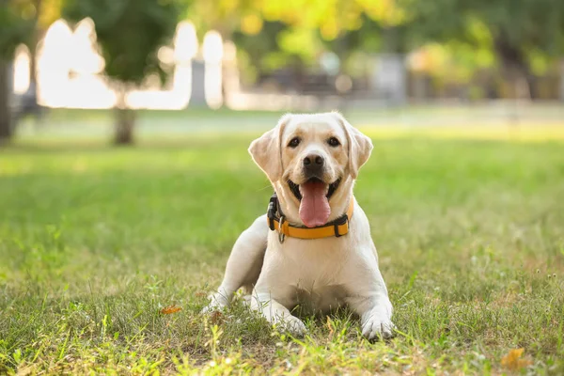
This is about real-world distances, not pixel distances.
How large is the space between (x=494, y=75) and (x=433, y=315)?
60022mm

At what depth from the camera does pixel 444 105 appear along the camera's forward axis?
53625 millimetres

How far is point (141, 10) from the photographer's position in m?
19.2

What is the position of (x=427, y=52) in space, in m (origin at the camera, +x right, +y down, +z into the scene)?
(11.38, -10.64, 66.31)

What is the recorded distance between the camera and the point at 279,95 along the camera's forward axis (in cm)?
5722

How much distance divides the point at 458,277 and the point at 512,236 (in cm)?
193

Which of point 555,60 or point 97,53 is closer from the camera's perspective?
point 97,53

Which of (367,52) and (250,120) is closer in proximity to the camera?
(250,120)

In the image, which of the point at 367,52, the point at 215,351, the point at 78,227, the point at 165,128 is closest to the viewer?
the point at 215,351

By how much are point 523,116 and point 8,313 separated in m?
31.8

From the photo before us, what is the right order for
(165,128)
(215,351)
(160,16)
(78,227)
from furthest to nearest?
(165,128) > (160,16) > (78,227) > (215,351)

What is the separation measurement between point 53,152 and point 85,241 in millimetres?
10697

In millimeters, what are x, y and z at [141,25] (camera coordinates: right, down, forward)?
(-3209, -3703, 19328)

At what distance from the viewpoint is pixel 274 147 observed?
4863mm

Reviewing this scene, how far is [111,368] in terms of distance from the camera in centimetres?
399

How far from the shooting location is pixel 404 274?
6125 mm

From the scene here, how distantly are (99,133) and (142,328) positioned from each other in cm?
2125

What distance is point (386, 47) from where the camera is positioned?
49094 mm

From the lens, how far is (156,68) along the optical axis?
19.9 meters

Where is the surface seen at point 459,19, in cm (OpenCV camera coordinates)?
(908, -865, 4338)

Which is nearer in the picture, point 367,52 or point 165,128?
point 165,128

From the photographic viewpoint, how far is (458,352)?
3.98 meters

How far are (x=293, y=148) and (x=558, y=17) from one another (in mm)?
40483
